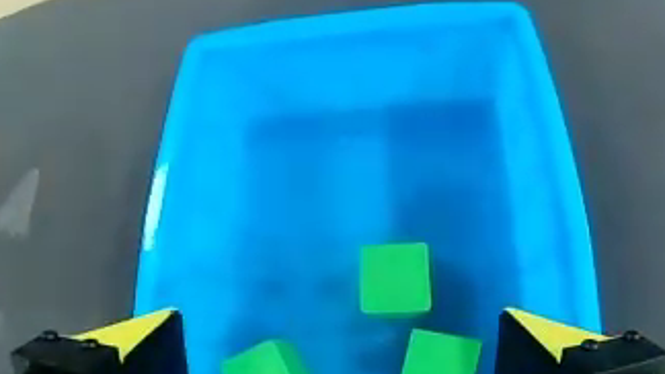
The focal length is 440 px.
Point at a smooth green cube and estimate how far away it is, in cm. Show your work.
Location: (395, 270)
Edges: (395, 245), (395, 315)
Apparent span = 315 - 245 = 70 px
Actual span: about 3.0 cm
Depth = focal length * actual span / apparent span = 440 * 3.0 / 70 = 18.9 cm
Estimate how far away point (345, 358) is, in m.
0.193
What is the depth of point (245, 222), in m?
0.231
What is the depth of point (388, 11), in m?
0.193
